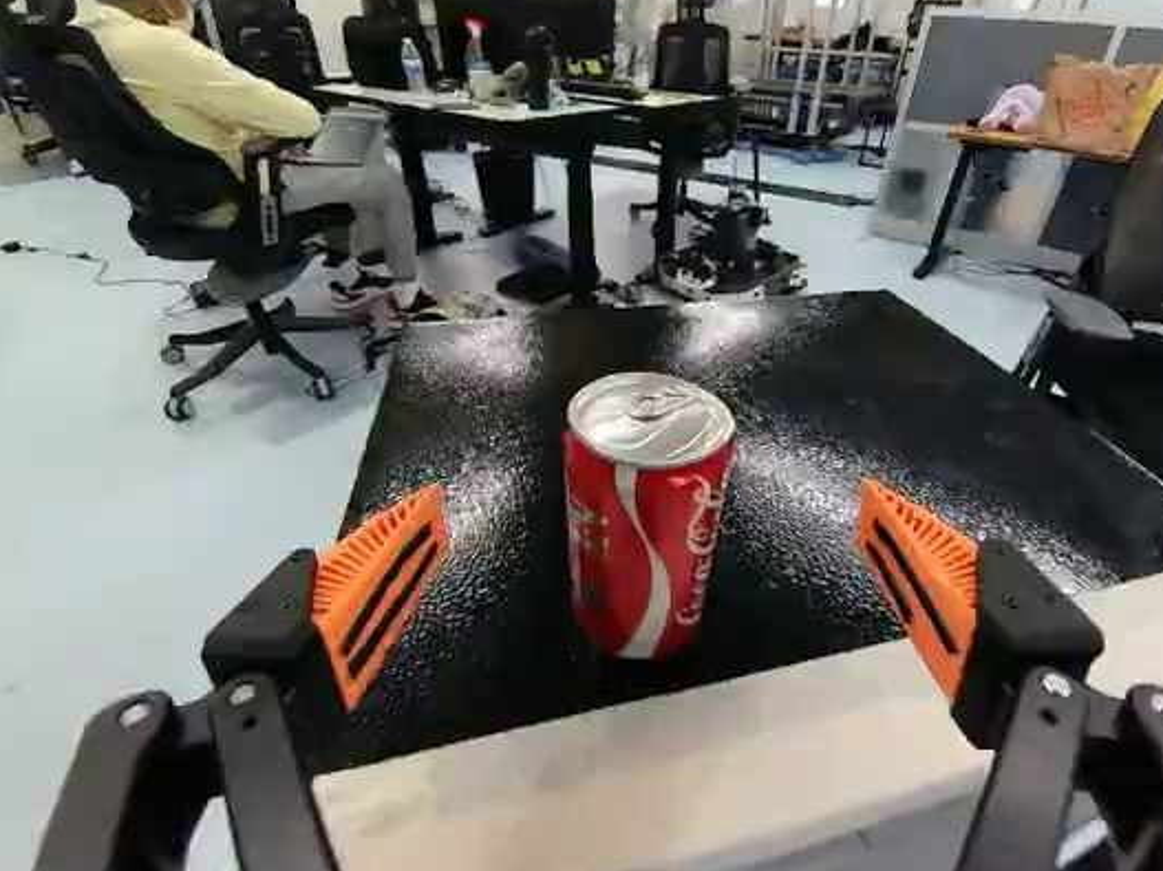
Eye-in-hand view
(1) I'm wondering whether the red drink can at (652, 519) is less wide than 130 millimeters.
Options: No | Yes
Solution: Yes
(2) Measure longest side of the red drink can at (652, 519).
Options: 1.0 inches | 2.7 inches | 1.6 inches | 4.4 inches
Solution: 4.4 inches
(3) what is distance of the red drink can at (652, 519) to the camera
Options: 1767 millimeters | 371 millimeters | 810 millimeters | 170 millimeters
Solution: 170 millimeters
